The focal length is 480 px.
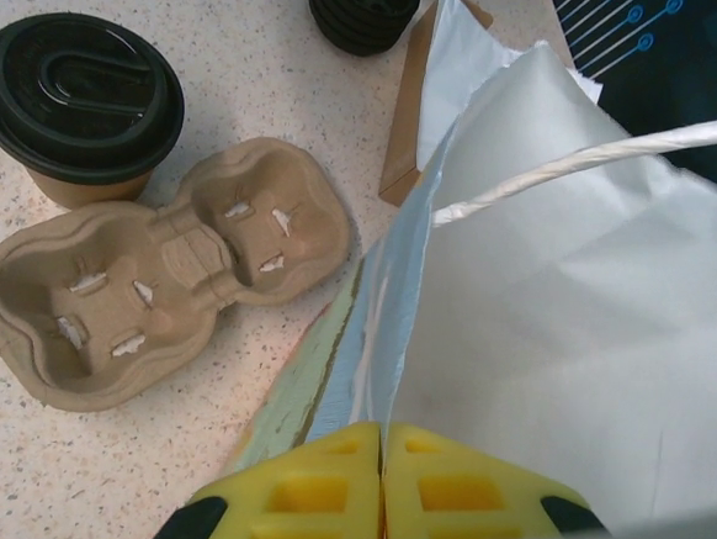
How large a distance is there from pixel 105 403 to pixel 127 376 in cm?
1.7

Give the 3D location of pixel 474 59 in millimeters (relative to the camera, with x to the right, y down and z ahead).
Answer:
(112, -202, 458)

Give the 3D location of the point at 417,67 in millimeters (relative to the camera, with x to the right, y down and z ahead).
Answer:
(52, -180, 425)

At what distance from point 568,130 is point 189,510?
126 millimetres

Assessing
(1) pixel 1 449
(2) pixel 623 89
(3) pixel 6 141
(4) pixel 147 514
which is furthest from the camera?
(2) pixel 623 89

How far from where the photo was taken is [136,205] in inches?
11.18

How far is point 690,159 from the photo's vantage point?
51.2cm

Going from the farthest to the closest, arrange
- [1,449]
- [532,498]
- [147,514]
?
[147,514] > [1,449] > [532,498]

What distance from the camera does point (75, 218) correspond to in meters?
0.27

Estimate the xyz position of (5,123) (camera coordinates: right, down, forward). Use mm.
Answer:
(-159, -66, 220)

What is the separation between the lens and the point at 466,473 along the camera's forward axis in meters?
0.07

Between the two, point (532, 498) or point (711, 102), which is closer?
point (532, 498)

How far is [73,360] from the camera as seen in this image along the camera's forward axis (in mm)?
277

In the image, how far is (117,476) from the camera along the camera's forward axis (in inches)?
11.07

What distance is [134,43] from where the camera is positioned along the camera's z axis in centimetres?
24.2

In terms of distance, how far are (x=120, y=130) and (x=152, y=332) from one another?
13.1cm

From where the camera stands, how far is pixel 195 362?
0.32 m

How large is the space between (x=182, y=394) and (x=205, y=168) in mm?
143

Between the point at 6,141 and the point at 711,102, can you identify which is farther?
the point at 711,102

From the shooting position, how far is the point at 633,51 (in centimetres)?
54.9

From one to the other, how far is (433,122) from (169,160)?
0.703 feet

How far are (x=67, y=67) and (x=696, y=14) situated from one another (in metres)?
0.58
